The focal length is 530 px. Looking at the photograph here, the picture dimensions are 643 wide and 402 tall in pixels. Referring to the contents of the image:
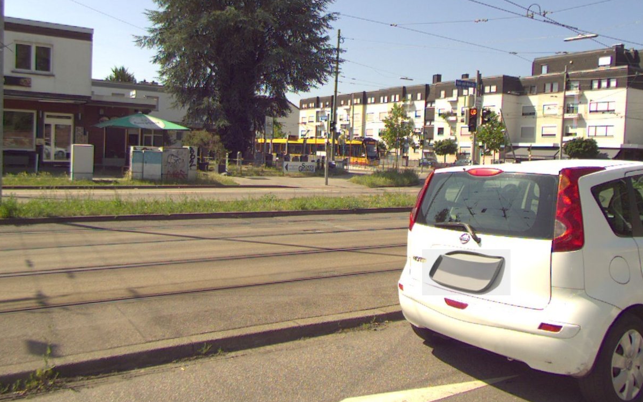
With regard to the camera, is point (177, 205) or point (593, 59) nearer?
point (177, 205)

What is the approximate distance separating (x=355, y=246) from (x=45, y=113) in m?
28.5

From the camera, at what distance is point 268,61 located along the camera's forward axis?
35143 millimetres

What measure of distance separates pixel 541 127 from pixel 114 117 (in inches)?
2390

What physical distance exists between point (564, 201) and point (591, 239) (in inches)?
10.7

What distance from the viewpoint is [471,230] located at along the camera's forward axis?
3760 mm

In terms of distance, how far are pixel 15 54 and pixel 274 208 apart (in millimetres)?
22673

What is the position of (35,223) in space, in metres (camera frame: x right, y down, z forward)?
(-5.06, 0.39, 8.96)

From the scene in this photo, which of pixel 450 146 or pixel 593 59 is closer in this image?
pixel 593 59

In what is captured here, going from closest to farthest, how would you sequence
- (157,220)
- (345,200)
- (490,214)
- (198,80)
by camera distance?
(490,214) < (157,220) < (345,200) < (198,80)

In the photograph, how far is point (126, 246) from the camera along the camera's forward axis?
7498 mm

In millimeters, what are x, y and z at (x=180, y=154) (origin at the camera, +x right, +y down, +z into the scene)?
(-6206, -1973, 22599)

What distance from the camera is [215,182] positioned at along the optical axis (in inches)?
895

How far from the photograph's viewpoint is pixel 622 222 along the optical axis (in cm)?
357

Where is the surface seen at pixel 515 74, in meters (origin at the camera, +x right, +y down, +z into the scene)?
(26.77, -16.96, 75.02)

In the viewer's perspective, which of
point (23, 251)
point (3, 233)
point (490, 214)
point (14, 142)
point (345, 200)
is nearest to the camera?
point (490, 214)

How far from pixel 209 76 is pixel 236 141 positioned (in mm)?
4918

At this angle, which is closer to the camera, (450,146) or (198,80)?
(198,80)

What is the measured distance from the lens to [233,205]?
11.9 metres

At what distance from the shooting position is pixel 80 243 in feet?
25.1

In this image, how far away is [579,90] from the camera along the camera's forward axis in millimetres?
68035

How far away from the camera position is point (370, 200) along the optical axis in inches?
570

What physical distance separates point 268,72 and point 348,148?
25.7 meters
